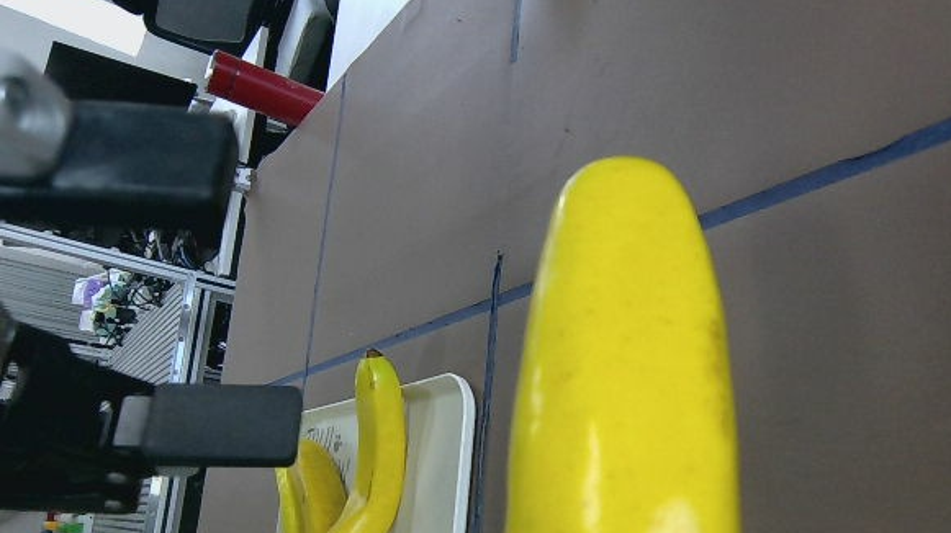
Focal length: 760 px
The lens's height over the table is 29 cm.
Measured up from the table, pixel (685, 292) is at 19 cm.
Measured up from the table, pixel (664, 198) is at 18 cm.
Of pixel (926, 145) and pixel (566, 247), pixel (926, 145) is lower.
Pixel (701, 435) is 19 cm above the table.
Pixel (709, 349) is 18 cm above the table.
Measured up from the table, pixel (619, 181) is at 19 cm.
